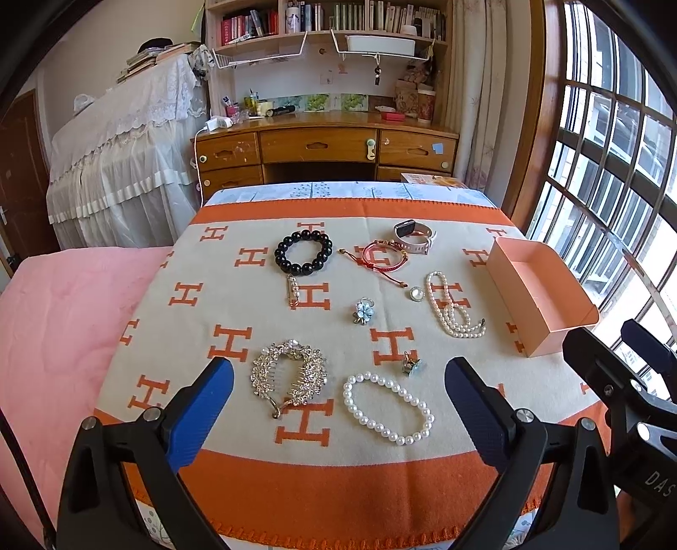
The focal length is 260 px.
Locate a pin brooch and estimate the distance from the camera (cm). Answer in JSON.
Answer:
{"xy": [293, 290], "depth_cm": 31.1}

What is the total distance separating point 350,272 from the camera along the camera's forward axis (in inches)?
13.36

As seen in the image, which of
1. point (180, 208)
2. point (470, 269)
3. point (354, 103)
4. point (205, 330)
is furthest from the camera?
point (354, 103)

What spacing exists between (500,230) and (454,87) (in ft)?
2.835

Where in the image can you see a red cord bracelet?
(383,256)

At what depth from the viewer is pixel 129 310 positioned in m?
0.447

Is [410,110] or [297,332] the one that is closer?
[297,332]

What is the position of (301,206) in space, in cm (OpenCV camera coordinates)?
(-6.6, -15.3, 47.3)

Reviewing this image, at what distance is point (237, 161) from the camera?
1.005 meters

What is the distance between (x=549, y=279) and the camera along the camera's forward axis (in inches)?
12.36

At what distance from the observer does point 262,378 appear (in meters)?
0.232

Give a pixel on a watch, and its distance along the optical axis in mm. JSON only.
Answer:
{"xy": [415, 235], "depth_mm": 404}

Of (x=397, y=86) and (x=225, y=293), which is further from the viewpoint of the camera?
(x=397, y=86)

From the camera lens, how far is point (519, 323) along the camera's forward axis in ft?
0.850

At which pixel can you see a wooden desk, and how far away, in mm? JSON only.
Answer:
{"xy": [326, 143], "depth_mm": 951}

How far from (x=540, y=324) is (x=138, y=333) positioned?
0.479 metres

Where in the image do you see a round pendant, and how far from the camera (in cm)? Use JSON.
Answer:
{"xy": [417, 293], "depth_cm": 30.7}

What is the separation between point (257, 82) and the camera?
3.697 feet

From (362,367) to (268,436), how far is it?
0.110 meters

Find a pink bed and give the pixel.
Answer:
[55, 321]

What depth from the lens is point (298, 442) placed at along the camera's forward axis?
18.9 centimetres

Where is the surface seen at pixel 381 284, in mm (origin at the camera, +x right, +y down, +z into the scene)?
(55, -4, 323)

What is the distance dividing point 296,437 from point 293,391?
0.139ft
